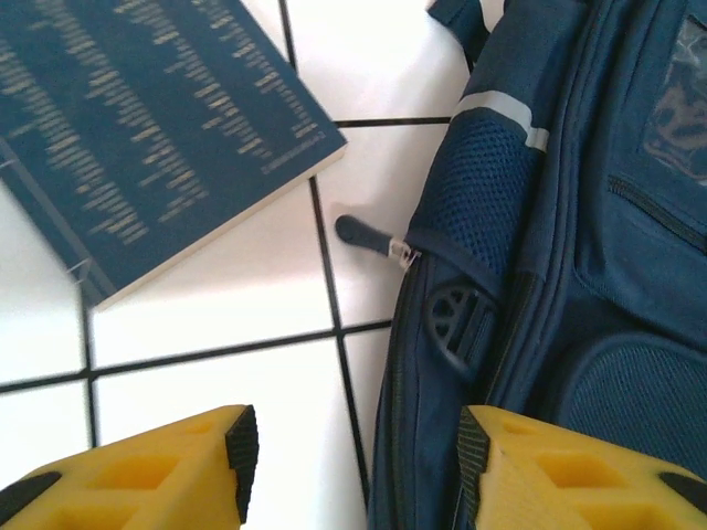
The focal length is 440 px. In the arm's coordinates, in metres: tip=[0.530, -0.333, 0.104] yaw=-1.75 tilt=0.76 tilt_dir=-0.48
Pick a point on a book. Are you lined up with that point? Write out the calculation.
Book: at (158, 120)
Where the gripper would land, going straight down: (295, 406)
Error right in the image ~ -0.064 m
Error up in the image ~ 0.116 m
Image right, in the arm's axes = (cos(yaw), sin(yaw)) = (cos(-1.75), sin(-1.75)) = (-0.178, -0.984)
Image up, in the arm's axes = (-sin(yaw), cos(yaw)) = (0.984, -0.178)
Move = error right * image right + error up * image up = -0.064 * (-0.178, -0.984) + 0.116 * (0.984, -0.178) = (0.126, 0.042) m
Target = tip + move = (0.530, -0.333) + (0.126, 0.042) = (0.656, -0.291) m
Distance to move = sqrt(0.126**2 + 0.042**2) = 0.133 m
Lined up (within 0.02 m)? 0.133 >= 0.02, so no
